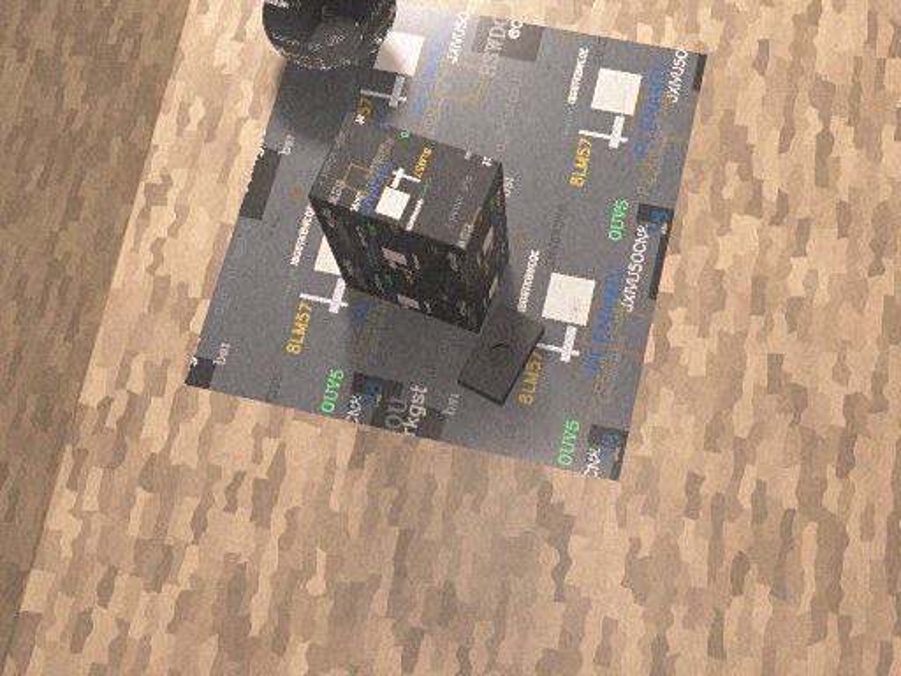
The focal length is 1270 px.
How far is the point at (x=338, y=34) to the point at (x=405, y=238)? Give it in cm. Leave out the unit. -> 29.3
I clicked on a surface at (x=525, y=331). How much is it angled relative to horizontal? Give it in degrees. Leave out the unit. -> 0
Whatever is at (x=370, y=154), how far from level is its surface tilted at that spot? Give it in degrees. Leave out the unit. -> 0
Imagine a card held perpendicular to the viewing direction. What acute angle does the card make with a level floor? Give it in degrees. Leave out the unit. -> 19
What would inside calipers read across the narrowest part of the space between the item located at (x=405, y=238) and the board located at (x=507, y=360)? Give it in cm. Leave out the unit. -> 0.5
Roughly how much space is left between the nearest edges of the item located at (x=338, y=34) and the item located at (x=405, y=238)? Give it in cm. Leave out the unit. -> 10.7
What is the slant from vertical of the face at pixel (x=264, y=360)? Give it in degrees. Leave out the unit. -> 90
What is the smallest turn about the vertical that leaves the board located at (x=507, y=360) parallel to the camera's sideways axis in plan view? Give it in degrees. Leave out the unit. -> 61
